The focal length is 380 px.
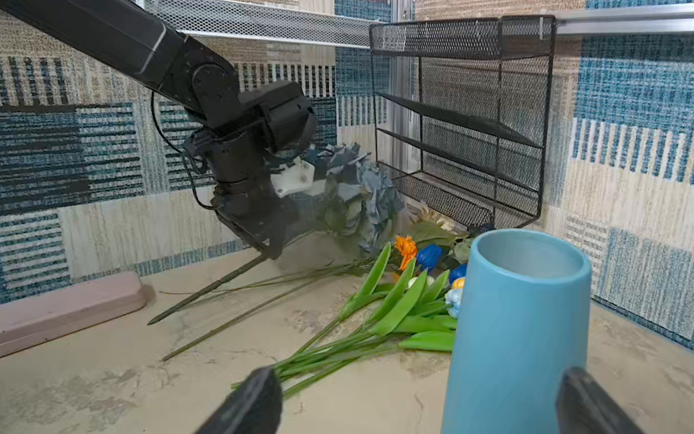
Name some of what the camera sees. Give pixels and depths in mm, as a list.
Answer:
- pink case (50, 314): 554 mm

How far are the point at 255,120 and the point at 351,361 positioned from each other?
0.924ft

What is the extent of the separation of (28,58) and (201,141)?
1.135 ft

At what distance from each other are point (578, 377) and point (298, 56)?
769 mm

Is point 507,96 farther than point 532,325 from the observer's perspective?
Yes

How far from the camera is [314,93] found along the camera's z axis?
31.54 inches

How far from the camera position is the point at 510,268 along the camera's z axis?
255mm

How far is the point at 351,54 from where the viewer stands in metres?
0.81

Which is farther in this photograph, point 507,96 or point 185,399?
point 507,96

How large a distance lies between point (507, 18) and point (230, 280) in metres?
0.56

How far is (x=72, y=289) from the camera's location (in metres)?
0.60

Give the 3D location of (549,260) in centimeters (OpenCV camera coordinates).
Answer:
(13.5, 2.8, 24.0)

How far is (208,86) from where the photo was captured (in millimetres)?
400

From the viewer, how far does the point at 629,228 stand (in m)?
0.50

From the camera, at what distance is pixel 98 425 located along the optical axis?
43.4cm

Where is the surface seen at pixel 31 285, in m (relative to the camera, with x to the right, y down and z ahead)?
(-0.462, 0.089, 0.692)

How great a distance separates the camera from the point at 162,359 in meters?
0.51

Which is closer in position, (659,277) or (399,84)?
(659,277)
